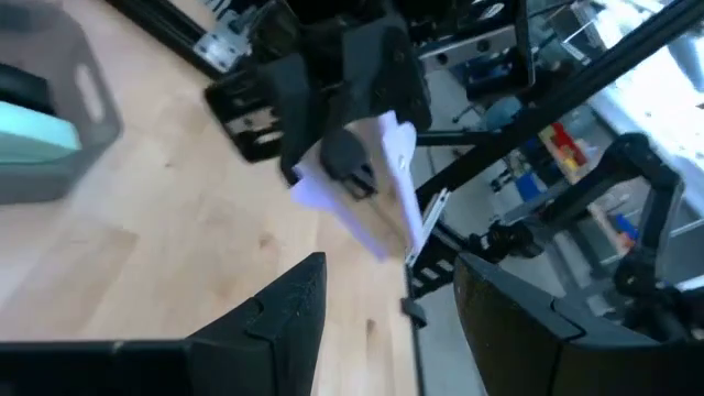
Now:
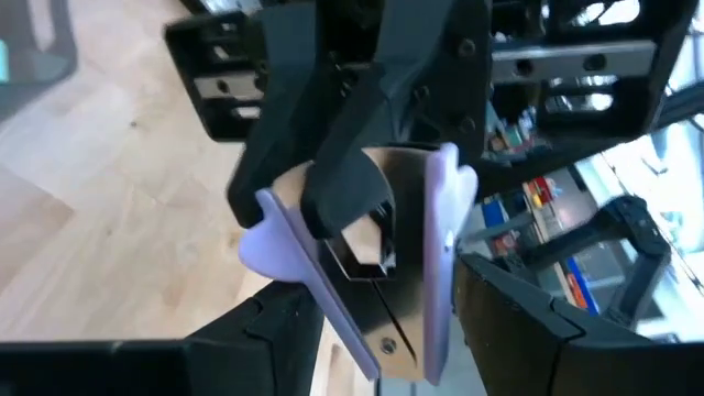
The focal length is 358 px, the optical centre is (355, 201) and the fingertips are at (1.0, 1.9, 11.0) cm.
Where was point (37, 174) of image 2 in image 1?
[108, 214]
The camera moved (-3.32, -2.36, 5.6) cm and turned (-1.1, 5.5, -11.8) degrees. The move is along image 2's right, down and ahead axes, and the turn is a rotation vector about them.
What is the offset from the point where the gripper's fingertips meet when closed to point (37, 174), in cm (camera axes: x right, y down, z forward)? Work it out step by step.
In image 1: (108, 214)
Lens distortion: small
Corrected for the turn = (108, 214) rotated by (1.1, -5.5, 11.8) degrees = (57, 150)
Shift in y = 150 - 174 = -24 px
Pixels from centre = 150 - 201 = -51 px
Depth = (focal length * move down - pixels from centre * move ahead) / shift = (358 * (-2.36) - (-51) * 5.6) / (-24) = (-844.88 - (-285.6)) / (-24) = -559.28 / (-24) = 23.3 cm
Right of the camera: about -21.0 cm
Down from the camera: about -1.8 cm
From the fingertips = (right, down, depth) - fingertips = (-21.0, -1.8, 23.3) - (1.0, 1.9, 11.0) = (-22.0, -3.7, 12.3) cm
Between the fingers? no
